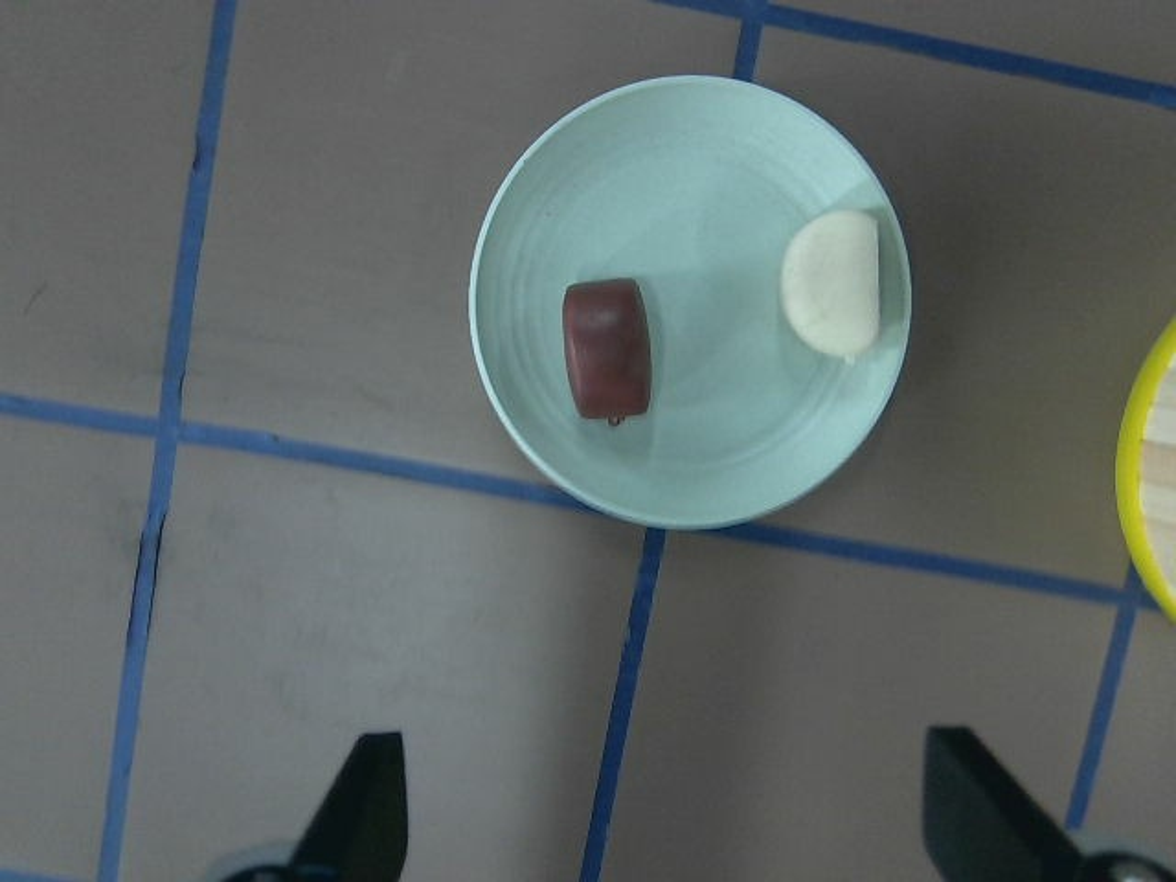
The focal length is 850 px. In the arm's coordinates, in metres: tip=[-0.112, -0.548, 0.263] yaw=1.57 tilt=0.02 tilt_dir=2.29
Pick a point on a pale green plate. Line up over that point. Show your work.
Pale green plate: pixel (680, 182)
Where the gripper would land: (613, 517)
Gap right in the image ≈ 0.035 m
Gap up in the image ≈ 0.159 m
Image right, in the arm's axes = (cos(yaw), sin(yaw)) = (cos(1.57), sin(1.57)) = (0.001, 1.000)
Image up, in the arm's axes = (-sin(yaw), cos(yaw)) = (-1.000, 0.001)
Move = gap right * image right + gap up * image up = 0.035 * (0.001, 1.000) + 0.159 * (-1.000, 0.001) = (-0.159, 0.035) m
Target = tip + move = (-0.112, -0.548) + (-0.159, 0.035) = (-0.271, -0.513) m
Distance to move = sqrt((-0.159)^2 + 0.035^2) = 0.163 m
Already lined up (within 0.02 m)? 0.163 >= 0.02, so no
